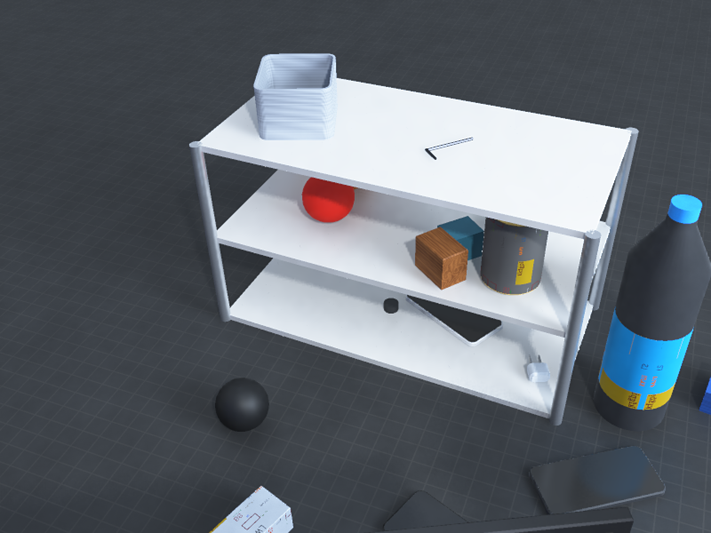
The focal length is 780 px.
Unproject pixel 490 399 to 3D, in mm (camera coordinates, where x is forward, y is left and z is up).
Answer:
(1013, -174, -172)

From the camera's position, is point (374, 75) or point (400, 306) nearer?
point (400, 306)

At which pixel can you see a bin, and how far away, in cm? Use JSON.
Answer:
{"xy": [296, 105], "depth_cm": 94.1}

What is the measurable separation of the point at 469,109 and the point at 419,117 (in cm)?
7.0

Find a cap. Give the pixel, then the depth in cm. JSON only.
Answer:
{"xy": [391, 306], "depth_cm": 113.1}

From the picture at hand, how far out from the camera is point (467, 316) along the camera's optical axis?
1.115 meters

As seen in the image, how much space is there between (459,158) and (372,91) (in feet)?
0.677

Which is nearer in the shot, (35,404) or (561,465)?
(561,465)

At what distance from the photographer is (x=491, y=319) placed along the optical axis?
110.9cm

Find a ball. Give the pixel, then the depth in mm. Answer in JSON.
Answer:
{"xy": [242, 404], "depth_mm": 942}

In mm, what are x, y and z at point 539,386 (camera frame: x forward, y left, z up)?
(1018, -239, -157)

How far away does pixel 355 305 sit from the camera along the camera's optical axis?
1153 mm

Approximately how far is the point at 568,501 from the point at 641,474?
0.098m

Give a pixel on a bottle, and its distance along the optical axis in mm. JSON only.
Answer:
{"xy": [653, 319], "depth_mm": 857}

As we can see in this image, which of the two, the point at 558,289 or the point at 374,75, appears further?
the point at 374,75

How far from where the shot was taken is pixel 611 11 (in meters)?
2.045

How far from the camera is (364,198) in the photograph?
1119 millimetres

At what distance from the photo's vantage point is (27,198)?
1.417 meters

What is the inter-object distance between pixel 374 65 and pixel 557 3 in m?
0.620

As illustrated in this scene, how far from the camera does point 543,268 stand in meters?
0.985

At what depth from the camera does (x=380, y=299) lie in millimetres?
1161
